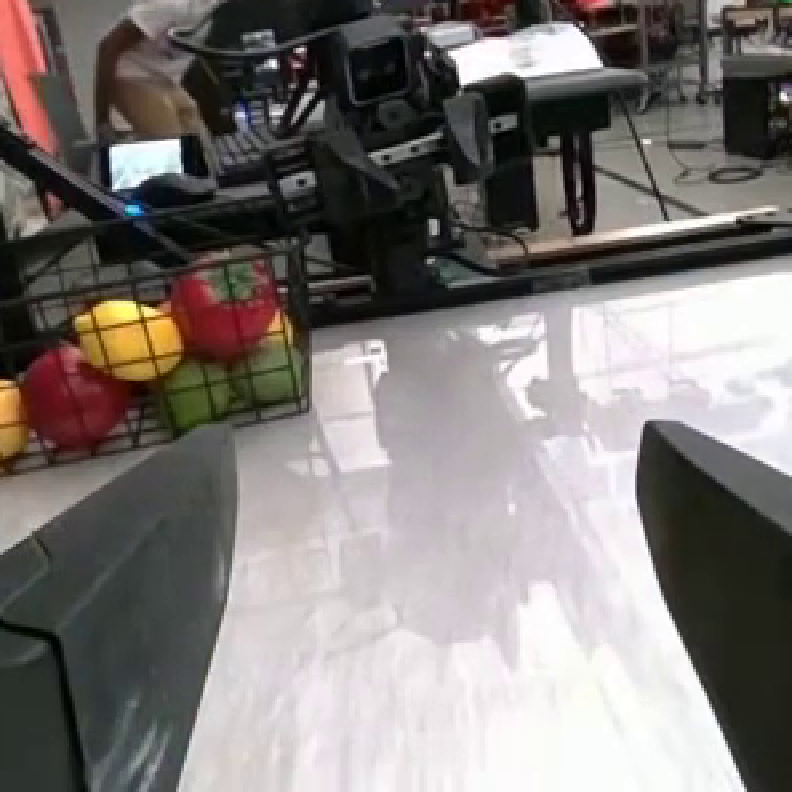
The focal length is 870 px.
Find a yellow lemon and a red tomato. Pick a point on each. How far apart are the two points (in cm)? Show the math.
Yellow lemon: pixel (129, 337), depth ≈ 59.3 cm
Red tomato: pixel (70, 396), depth ≈ 58.1 cm
Difference in the image plane ≈ 5.4 cm
Depth difference = 59.3 - 58.1 = 1.2 cm
Distance = sqrt(difference in the image plane^2 + depth difference^2) = sqrt(5.4^2 + 1.2^2) = 5.5 cm
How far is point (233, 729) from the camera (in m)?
0.331
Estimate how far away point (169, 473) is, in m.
0.089
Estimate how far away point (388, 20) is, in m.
0.585
